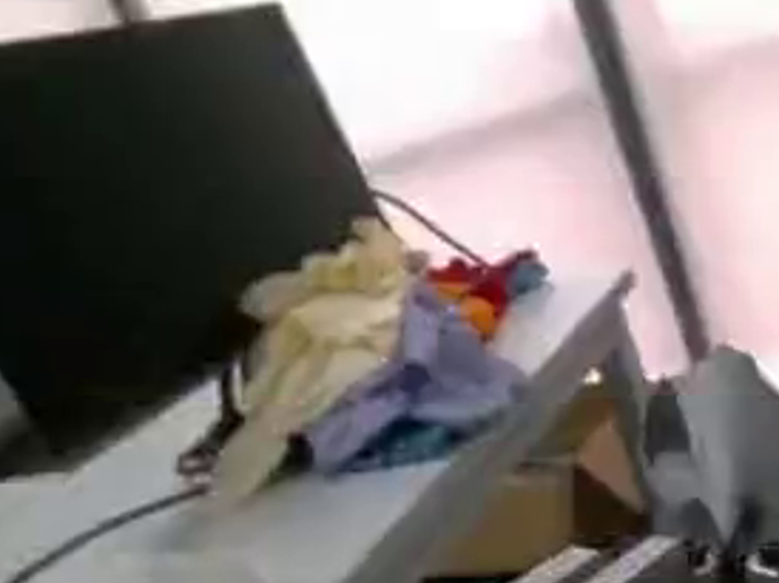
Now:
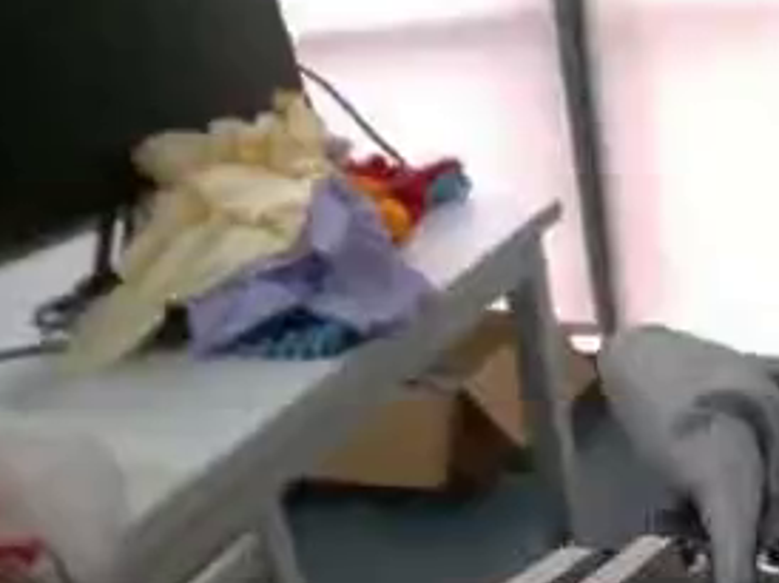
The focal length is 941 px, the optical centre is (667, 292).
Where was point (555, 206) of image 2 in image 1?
[629, 274]
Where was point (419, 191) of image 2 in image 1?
[499, 286]
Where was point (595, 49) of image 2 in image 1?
[645, 115]
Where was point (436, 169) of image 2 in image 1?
[512, 261]
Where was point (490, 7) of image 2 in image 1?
[537, 93]
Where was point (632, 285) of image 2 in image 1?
[722, 333]
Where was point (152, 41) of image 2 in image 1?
[238, 196]
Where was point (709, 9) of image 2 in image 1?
[746, 54]
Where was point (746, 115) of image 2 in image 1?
out of view
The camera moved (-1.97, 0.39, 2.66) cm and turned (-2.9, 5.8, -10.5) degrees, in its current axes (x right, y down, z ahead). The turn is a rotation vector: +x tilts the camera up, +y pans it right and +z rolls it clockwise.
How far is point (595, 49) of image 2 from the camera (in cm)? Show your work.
Match in image 1: (645, 115)
Lens distortion: small
With the camera's turn undone = (645, 115) rotated by (2.9, -5.8, 10.5) degrees = (587, 54)
Shift in x = 587 - 595 = -8 px, too small to triangulate
Depth by eye ~ 200.5 cm
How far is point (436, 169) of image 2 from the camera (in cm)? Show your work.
Match in image 1: (512, 261)
Lens distortion: small
With the camera's turn undone = (512, 261) rotated by (2.9, -5.8, 10.5) degrees = (425, 175)
Shift in x = 425 - 436 = -11 px
Pixels from centre = 425 - 667 = -242 px
Depth = (focal length * move right - pixels from centre * move ahead) / shift = (941 * (-1.97) - (-242) * 2.66) / (-11) = (-1853.77 - (-643.72)) / (-11) = -1210.05 / (-11) = 110.0 cm
